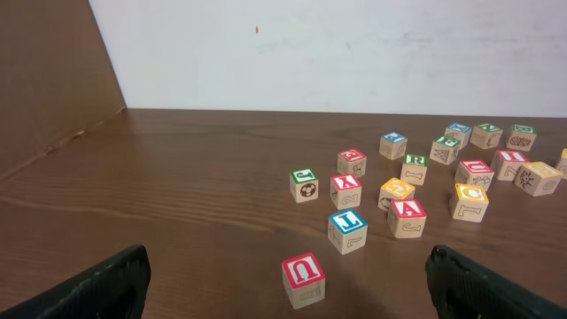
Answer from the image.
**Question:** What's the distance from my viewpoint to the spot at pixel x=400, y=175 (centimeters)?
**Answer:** 41.0 centimeters

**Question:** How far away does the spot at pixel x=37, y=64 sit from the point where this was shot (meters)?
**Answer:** 0.498 meters

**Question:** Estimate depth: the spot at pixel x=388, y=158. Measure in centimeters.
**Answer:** 44.6 centimeters

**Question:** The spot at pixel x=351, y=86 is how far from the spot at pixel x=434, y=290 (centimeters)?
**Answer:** 53.1 centimeters

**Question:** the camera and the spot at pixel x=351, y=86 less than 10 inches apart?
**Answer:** nope

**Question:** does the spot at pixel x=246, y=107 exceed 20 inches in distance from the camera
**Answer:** yep

